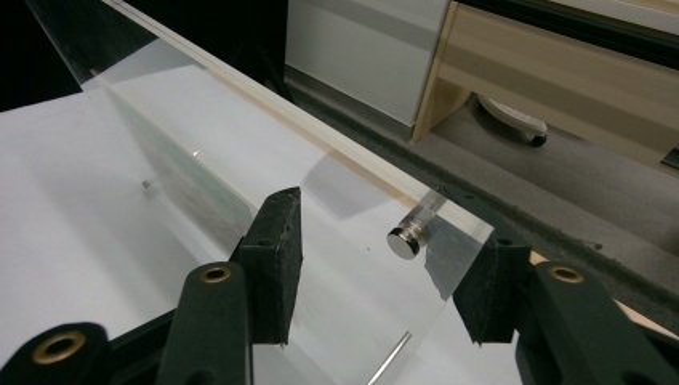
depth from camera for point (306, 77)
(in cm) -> Its depth is about 178.8cm.
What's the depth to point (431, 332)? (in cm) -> About 30.1cm.
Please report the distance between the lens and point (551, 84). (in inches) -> I'd estimate 45.0in.
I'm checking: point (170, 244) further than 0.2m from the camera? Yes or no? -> Yes
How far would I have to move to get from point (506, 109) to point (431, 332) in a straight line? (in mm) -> They're about 1604mm apart.
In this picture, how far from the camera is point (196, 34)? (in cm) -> Maybe 121.4cm.
